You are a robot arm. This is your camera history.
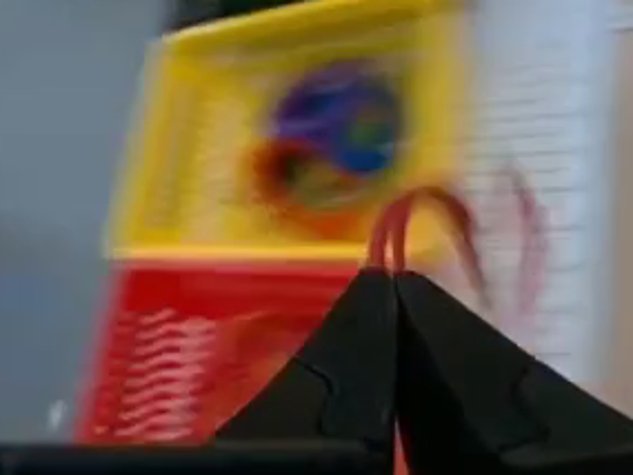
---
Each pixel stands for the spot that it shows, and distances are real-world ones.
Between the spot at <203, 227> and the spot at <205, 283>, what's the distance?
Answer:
5.3 cm
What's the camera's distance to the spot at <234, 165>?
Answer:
36.2 cm
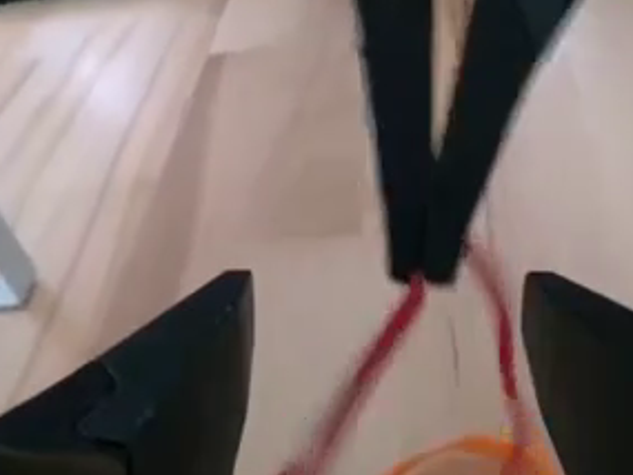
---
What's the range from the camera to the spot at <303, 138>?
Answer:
32.1 cm
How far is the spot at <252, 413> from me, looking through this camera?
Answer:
22.4 cm
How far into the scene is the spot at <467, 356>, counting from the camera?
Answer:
22.3 cm
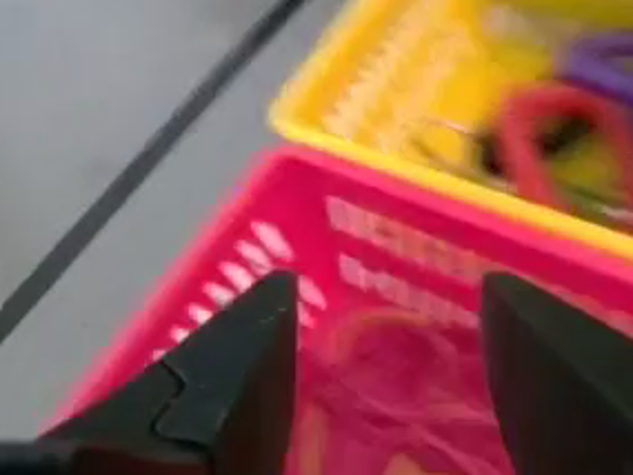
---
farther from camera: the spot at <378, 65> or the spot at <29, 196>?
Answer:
the spot at <29, 196>
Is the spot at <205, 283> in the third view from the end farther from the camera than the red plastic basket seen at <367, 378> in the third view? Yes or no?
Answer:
yes
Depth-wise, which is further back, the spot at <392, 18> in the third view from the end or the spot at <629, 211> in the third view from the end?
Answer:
the spot at <629, 211> in the third view from the end
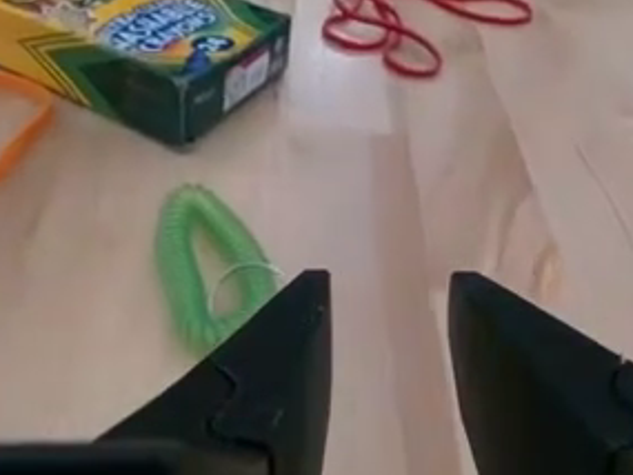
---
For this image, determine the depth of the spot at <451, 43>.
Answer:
33.9 cm
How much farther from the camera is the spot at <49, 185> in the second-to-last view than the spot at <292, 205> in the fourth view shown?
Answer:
147.5 cm
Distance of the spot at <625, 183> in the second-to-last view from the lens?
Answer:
20.7 cm
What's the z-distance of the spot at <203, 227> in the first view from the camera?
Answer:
35.5 cm
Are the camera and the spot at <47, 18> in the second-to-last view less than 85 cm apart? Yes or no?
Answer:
no
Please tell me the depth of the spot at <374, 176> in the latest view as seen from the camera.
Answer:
25.5 cm
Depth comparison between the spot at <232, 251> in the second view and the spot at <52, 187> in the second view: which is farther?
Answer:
the spot at <52, 187> in the second view
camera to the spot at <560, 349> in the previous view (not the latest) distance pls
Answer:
7.8 cm
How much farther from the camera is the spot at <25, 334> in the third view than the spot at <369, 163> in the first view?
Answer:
117.7 cm
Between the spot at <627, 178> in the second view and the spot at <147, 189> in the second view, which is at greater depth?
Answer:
the spot at <147, 189> in the second view
